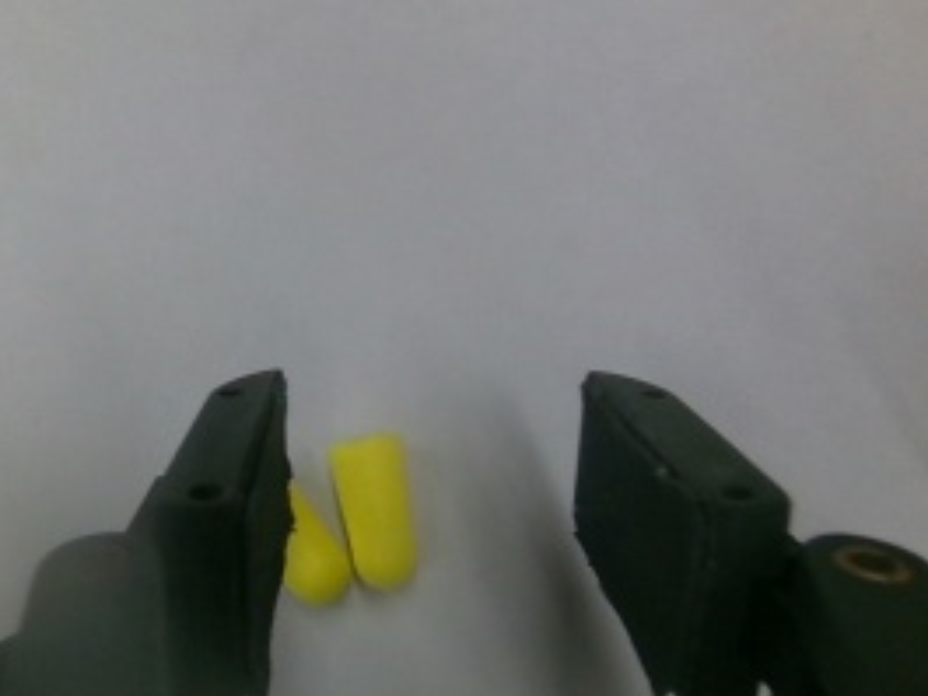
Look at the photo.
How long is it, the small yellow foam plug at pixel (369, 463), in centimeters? 2.4 cm.
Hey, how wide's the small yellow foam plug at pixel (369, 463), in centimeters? 1.0 cm.
